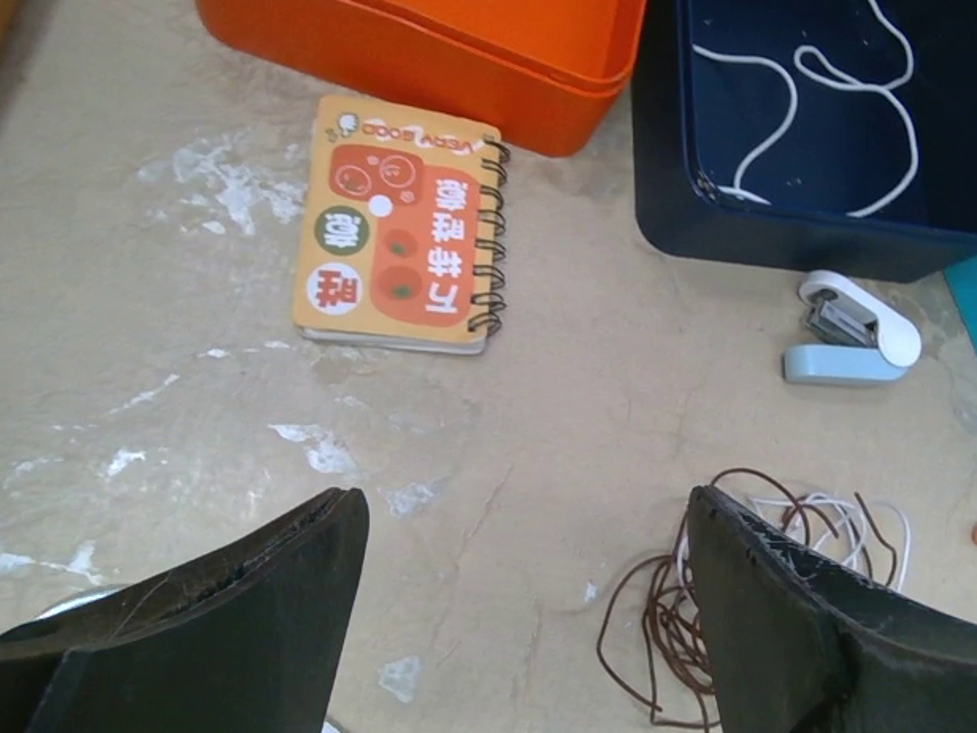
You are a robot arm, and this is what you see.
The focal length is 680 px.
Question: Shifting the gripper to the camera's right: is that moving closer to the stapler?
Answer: yes

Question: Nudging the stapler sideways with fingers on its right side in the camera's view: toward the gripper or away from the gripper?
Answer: toward the gripper

